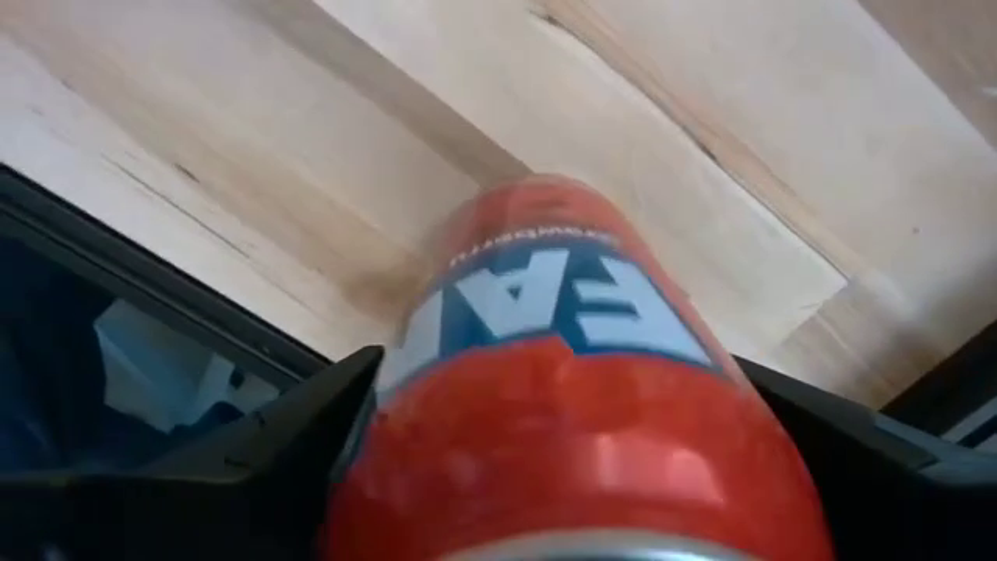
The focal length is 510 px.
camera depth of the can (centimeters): 6
